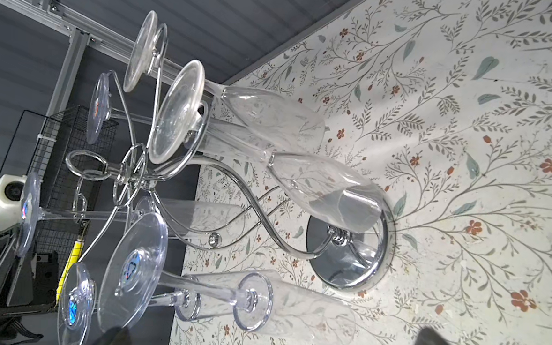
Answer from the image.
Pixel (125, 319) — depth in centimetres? Roughly 18.9cm
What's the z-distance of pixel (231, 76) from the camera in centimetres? Roughly 95.0cm
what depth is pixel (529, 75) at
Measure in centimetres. Roughly 34.9cm
